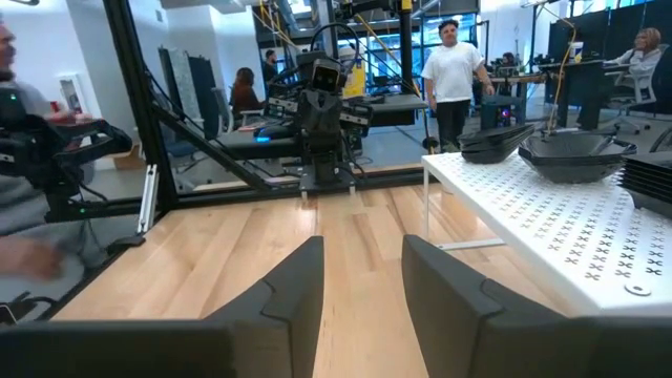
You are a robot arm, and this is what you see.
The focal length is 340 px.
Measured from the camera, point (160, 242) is 606 millimeters away.
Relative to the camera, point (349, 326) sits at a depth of 361 millimeters.
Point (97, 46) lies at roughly 4291 millimeters from the camera.
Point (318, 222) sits 624 millimeters from the camera.
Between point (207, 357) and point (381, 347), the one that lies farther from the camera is point (381, 347).
